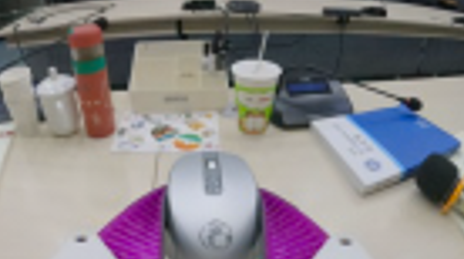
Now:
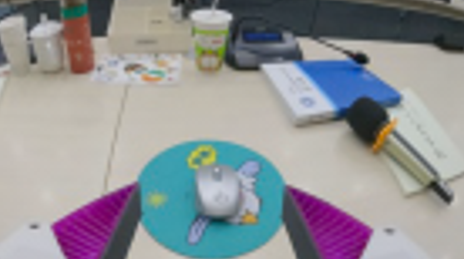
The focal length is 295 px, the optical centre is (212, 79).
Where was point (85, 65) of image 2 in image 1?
[104, 128]
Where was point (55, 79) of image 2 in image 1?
[69, 143]
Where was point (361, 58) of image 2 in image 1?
[415, 105]
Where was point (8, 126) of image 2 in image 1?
[15, 203]
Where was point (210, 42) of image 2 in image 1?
[256, 100]
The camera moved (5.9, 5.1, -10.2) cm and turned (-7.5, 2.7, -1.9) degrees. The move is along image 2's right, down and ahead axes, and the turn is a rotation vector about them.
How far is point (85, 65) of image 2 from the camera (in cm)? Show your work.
Same point in image 1: (104, 128)
Lens distortion: too large to triangulate
Depth ≈ 65.8 cm
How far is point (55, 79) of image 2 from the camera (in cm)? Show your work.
Same point in image 1: (69, 143)
Lens distortion: too large to triangulate
Depth ≈ 63.7 cm
